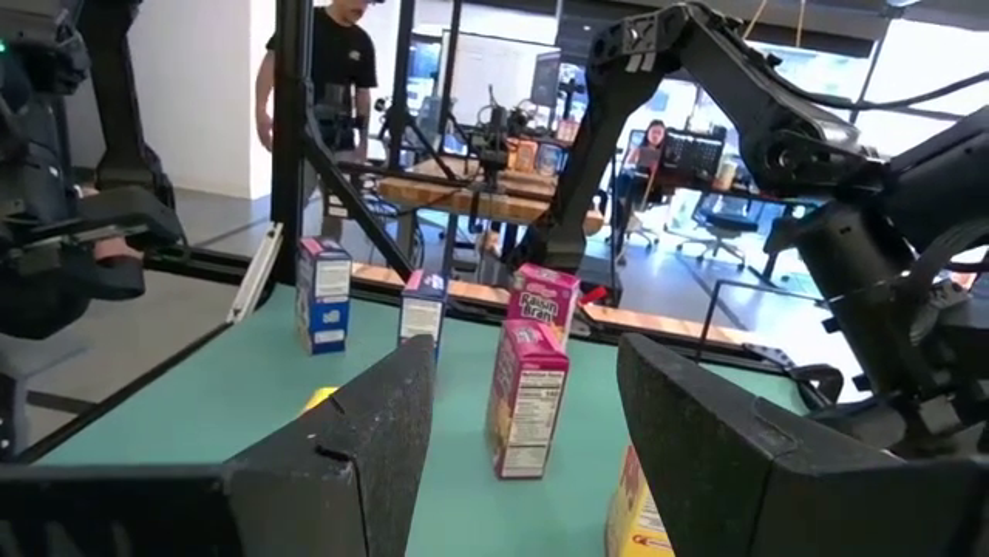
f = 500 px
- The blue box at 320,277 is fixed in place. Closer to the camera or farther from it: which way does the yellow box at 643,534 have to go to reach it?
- Farther.
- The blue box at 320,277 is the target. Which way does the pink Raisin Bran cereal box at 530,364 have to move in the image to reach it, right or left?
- Left.
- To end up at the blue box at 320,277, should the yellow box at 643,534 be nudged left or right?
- Left.
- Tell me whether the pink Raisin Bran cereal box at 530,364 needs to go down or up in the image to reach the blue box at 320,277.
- Up.
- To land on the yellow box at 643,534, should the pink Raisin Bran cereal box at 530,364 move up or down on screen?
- Down.
